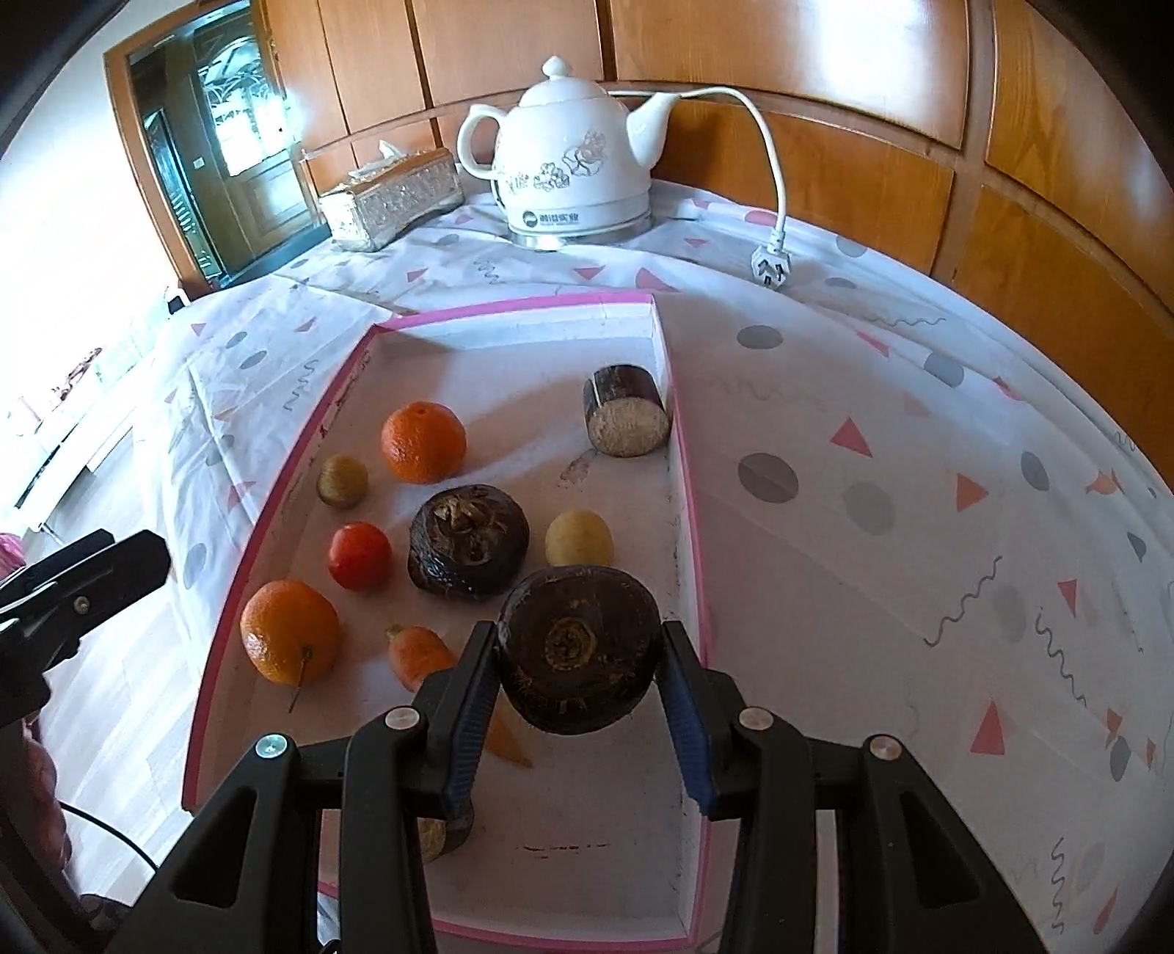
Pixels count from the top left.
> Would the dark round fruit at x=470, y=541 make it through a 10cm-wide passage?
yes
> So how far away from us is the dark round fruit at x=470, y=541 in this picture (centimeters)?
about 15.7cm
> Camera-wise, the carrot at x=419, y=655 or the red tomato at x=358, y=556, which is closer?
the carrot
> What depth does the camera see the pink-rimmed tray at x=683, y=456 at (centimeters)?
about 16.4cm
